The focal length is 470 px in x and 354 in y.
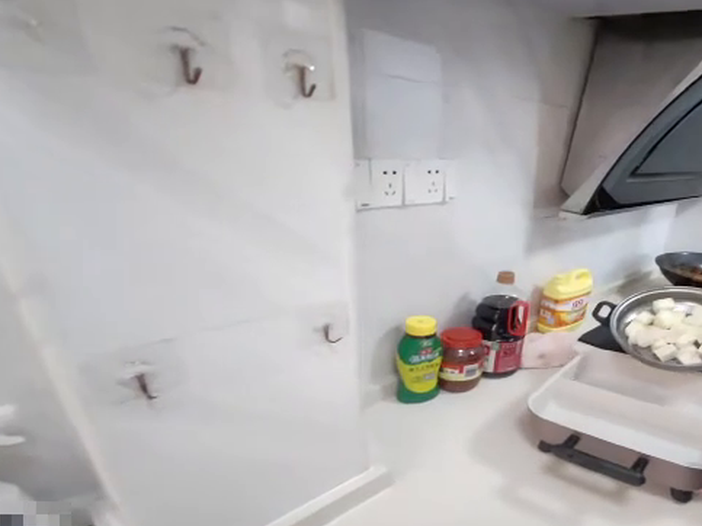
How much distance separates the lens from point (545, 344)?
3.511 ft

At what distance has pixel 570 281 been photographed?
3.508 feet

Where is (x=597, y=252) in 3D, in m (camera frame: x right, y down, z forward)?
(0.705, -0.049, 1.273)

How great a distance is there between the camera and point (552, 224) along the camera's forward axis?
3.550 ft

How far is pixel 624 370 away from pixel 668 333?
13.0 centimetres

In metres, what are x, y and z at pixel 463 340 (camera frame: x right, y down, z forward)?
(0.207, 0.196, 0.887)

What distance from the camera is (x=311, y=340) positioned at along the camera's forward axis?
519mm

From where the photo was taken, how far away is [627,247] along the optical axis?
4.553 ft

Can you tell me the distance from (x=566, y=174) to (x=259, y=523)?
3.142 feet

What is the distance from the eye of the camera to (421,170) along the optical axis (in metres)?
0.772

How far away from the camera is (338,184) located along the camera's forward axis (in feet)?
1.548

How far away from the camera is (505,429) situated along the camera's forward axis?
74.1 centimetres

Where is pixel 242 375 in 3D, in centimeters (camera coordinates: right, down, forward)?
(-9.6, 14.0, 49.1)

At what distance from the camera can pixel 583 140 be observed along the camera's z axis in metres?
0.948
